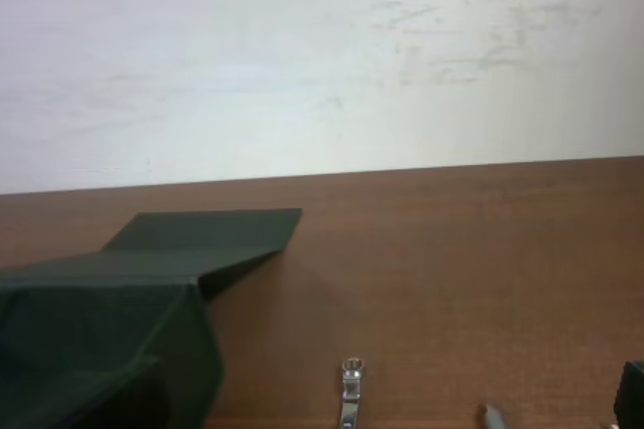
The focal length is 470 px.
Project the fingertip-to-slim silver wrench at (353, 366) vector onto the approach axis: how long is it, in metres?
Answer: 0.180 m.
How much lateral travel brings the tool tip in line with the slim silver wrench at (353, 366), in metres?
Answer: Left by 0.028 m.
